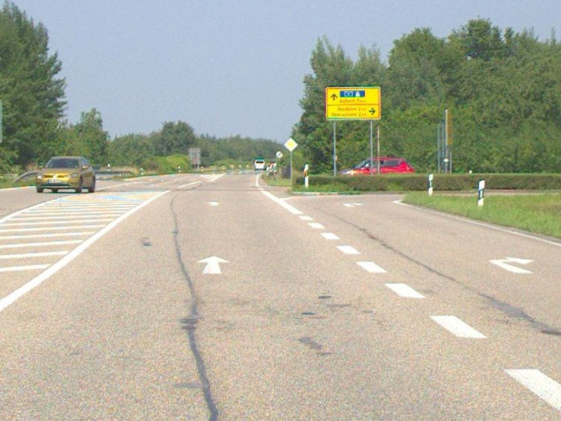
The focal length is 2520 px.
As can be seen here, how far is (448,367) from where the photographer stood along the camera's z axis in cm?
1765

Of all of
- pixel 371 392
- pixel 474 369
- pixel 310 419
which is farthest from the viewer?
pixel 474 369

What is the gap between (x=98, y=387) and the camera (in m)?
16.1

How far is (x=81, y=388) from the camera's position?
1606 cm

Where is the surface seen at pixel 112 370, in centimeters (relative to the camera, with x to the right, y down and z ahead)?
(-116, 111, 1747)

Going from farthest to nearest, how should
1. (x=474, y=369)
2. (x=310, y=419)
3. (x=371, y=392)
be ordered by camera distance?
(x=474, y=369) → (x=371, y=392) → (x=310, y=419)

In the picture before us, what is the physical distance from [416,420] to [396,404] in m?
0.86

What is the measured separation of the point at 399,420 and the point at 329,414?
18.1 inches

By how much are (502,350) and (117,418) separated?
5.67 metres

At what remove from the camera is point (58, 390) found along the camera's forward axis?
52.2ft

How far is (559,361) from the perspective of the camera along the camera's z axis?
1833cm

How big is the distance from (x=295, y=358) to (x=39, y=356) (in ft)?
6.29

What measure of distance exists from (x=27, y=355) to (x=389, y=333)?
3796 millimetres

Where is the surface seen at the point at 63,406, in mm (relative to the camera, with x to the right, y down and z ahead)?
(-1289, 1157, 14938)

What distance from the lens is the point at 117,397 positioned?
15587 millimetres

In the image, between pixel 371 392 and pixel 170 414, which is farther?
pixel 371 392

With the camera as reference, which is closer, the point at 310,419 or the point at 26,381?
the point at 310,419

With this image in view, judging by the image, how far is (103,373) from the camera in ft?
56.6

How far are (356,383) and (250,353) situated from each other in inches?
100

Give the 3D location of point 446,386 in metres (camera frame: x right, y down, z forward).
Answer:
(1.07, 1.13, 16.27)

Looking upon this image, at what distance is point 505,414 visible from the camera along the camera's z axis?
14.5 m

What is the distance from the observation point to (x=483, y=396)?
1565 centimetres
